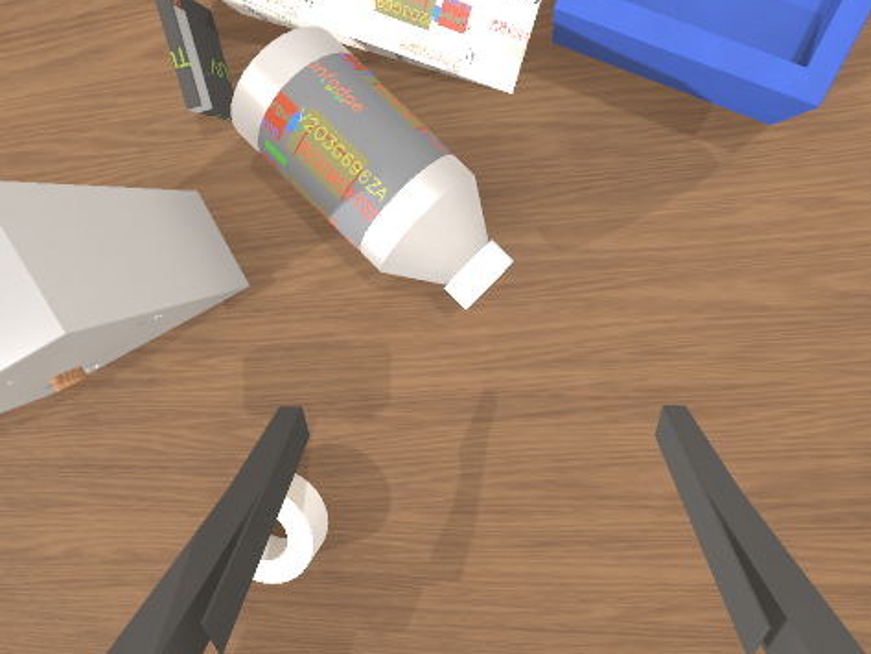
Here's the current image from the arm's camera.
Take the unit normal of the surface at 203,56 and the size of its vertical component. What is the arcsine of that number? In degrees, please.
0°
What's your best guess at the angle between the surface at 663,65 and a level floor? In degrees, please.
90°
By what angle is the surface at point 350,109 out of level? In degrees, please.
33°
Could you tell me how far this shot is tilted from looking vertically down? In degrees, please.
19°
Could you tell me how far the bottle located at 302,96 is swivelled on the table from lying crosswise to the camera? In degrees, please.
43°
